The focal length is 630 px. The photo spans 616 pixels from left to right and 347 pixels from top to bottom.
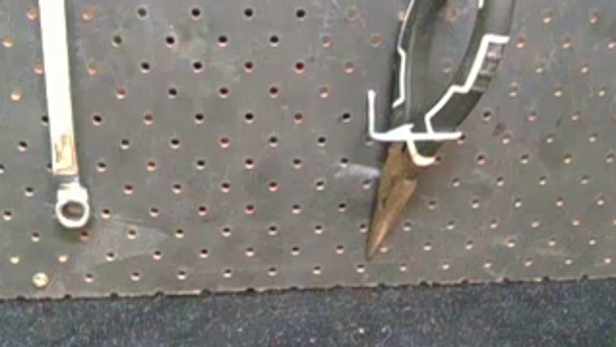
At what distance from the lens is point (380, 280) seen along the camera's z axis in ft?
1.236

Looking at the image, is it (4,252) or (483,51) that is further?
(4,252)

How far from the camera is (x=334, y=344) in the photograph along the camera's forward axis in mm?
331

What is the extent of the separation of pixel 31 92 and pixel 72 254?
92 millimetres

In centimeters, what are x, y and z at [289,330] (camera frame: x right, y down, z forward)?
(-1.0, 8.5, 33.8)

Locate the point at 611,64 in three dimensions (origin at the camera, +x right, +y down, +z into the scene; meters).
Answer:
(0.165, -0.059, 0.353)

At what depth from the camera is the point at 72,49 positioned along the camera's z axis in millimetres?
307

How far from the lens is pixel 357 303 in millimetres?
363

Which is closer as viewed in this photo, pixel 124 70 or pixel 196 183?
pixel 124 70

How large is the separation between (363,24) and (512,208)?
0.465 ft

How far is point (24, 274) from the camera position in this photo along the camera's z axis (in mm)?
341

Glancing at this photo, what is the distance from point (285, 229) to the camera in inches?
14.02

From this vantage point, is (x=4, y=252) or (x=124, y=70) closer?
(x=124, y=70)

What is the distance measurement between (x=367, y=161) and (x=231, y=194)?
7.7cm

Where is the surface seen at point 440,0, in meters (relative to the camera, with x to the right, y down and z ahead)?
(0.065, -0.085, 0.319)

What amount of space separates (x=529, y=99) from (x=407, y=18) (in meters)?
0.085

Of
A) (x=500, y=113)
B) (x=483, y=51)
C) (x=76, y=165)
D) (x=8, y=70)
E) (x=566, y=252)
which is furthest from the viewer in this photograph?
(x=566, y=252)

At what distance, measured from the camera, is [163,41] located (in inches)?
12.28

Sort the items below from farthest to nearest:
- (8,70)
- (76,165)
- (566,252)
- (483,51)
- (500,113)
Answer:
(566,252) > (500,113) > (76,165) > (8,70) > (483,51)

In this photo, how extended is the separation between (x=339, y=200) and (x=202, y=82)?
101 mm

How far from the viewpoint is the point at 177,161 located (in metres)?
0.333

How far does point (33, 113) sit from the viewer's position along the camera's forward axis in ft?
1.029

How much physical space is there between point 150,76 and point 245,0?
2.39 inches
